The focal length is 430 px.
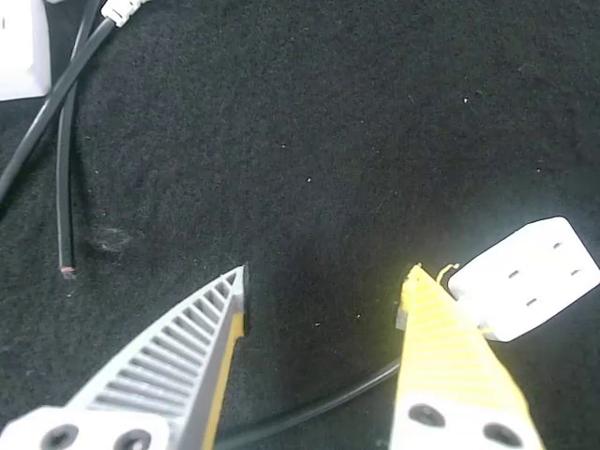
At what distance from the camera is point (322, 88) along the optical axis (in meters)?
0.19

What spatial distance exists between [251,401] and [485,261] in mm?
102

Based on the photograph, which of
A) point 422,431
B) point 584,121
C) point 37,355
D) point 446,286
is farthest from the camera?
point 584,121

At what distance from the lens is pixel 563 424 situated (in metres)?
0.16

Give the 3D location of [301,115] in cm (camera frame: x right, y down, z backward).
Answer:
(0.5, -4.4, -18.3)

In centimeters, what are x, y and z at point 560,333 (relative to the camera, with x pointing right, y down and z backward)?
(11.0, 4.6, -17.4)

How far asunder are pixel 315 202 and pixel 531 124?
10.9 cm

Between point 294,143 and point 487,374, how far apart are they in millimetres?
119

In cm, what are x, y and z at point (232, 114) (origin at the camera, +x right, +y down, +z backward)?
(-2.4, -4.4, -17.9)

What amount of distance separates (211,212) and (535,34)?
18.0 centimetres

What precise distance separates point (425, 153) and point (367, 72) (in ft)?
0.15

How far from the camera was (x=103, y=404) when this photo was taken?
0.08 m

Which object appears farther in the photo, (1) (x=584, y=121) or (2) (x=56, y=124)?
(1) (x=584, y=121)

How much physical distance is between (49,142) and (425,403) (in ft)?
0.52

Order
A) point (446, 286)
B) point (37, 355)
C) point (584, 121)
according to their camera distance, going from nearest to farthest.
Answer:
1. point (37, 355)
2. point (446, 286)
3. point (584, 121)

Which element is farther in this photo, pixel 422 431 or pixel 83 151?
pixel 83 151

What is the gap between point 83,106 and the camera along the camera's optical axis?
17.1 cm

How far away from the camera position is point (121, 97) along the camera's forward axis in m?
0.17

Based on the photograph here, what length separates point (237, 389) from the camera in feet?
0.51

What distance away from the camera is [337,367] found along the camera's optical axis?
0.16 m

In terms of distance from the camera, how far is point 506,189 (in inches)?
7.35

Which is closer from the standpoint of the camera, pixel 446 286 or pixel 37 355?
pixel 37 355

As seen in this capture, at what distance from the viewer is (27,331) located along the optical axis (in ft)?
0.49
